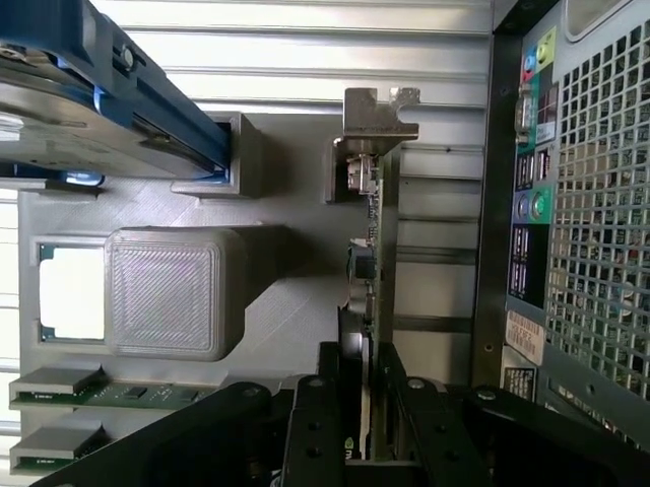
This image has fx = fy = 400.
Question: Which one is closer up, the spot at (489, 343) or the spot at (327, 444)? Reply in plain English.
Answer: That would be the spot at (327, 444).

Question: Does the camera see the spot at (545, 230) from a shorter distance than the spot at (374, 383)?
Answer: no

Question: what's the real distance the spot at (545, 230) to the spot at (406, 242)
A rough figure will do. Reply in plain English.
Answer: About 75 millimetres apart.

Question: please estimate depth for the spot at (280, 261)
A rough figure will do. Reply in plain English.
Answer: Roughly 223 millimetres from the viewpoint.

